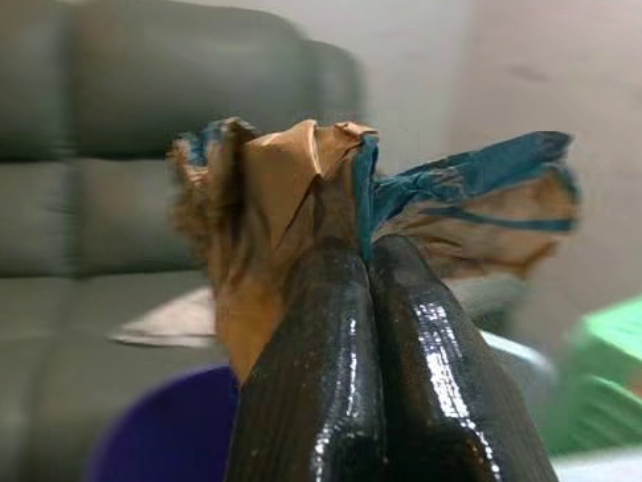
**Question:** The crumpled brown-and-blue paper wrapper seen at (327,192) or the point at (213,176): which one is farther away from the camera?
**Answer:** the point at (213,176)

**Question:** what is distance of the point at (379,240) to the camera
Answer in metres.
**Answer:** around 0.110 m

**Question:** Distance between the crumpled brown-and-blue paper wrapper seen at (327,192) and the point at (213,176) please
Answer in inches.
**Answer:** around 1.5 in

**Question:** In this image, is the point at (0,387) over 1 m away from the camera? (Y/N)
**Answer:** N

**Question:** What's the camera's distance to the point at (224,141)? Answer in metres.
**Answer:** around 0.131 m

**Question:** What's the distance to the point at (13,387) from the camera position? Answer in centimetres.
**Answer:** around 80.1 cm

